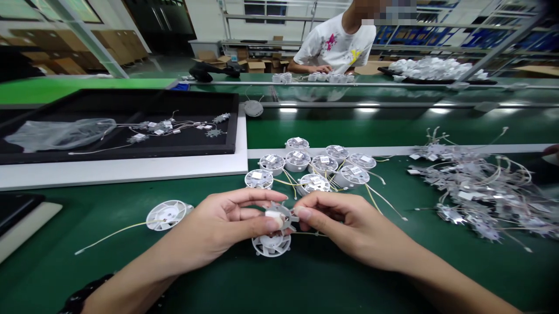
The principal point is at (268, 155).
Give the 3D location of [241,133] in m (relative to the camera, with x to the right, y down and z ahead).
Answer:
(-0.074, -0.079, 0.366)

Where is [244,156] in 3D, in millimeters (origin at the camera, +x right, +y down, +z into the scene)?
(-54, 0, 300)

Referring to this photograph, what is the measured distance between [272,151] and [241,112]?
24.6 centimetres

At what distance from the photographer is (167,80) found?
2.301 feet

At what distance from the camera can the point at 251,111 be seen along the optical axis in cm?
44.0

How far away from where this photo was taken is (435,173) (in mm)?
280

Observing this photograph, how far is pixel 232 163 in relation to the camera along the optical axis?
0.280 meters

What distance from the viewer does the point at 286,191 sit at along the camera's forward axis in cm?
26.7

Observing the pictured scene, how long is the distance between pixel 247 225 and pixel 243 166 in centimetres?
16.3

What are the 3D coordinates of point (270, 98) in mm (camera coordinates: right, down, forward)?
(7, -344, 608)

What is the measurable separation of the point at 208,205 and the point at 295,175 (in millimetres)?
199

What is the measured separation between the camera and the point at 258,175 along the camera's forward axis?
9.08 inches

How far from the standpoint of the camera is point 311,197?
0.484 ft

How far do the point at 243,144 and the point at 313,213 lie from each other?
0.812ft

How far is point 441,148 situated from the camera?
12.32 inches

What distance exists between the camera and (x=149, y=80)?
0.679 meters
